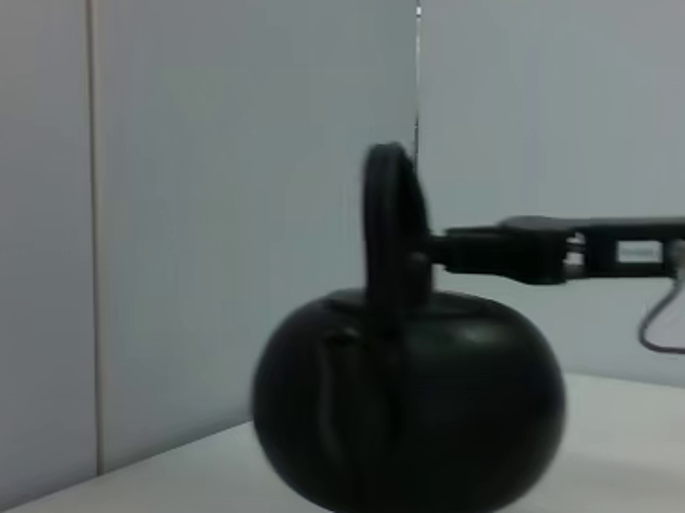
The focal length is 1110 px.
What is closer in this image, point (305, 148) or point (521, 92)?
point (305, 148)

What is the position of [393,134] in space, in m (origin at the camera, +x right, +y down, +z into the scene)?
(0.042, -0.102, 0.932)

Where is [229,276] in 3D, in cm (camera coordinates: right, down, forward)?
(-7.7, 1.4, 75.2)

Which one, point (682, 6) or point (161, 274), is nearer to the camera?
point (161, 274)

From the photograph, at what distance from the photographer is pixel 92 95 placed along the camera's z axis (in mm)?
628

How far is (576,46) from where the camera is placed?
89.6cm

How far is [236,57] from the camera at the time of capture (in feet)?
2.423

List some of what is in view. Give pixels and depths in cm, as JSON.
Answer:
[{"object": "teapot", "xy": [410, 408], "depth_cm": 38.3}, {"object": "handle", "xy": [388, 223], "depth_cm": 39.9}]

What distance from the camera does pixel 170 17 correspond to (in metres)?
0.679

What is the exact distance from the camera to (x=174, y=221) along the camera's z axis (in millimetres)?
699

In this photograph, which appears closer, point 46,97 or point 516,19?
point 46,97

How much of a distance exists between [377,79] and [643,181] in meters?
0.221

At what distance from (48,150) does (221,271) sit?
176mm

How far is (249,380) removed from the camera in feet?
2.560

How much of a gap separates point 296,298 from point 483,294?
208 millimetres

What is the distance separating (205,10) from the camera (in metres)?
0.708

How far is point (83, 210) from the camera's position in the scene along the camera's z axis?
2.063ft

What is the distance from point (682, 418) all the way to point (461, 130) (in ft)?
0.990
